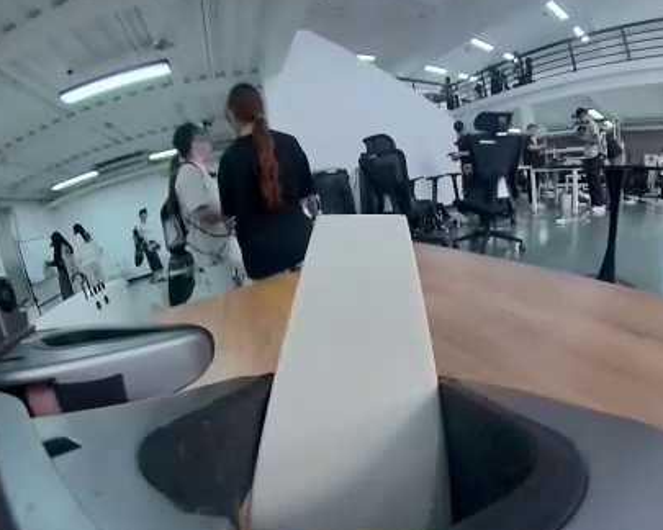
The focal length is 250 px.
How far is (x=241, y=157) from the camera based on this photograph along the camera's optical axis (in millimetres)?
968

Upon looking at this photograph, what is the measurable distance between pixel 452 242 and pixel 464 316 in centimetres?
209.3

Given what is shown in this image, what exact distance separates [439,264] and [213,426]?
2.259 ft

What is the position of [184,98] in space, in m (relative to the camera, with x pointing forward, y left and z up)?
(2.709, 2.014, 2.183)

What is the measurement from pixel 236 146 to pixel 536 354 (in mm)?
1177

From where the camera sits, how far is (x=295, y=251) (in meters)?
1.106

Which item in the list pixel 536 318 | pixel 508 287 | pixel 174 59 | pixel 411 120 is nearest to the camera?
pixel 536 318

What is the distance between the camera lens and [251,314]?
1.900ft

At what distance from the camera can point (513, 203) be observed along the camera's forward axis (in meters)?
1.656

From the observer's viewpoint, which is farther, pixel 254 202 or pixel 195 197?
pixel 195 197

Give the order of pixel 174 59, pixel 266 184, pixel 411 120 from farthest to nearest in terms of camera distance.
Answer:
pixel 411 120, pixel 174 59, pixel 266 184

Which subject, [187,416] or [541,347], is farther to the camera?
[541,347]

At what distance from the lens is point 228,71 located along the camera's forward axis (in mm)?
2569

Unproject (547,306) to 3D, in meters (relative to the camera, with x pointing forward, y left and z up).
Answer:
(0.345, -0.385, -0.078)

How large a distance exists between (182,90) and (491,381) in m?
4.030

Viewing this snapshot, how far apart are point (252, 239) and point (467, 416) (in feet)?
3.560

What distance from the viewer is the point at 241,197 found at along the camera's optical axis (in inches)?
39.75

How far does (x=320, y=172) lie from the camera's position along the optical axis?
3.057m

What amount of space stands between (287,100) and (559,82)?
5.431m

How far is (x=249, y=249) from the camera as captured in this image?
1085 millimetres

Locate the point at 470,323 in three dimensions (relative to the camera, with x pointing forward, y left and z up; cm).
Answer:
(37.2, -23.3, -10.0)

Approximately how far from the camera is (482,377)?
0.261 m

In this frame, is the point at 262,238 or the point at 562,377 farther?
the point at 262,238
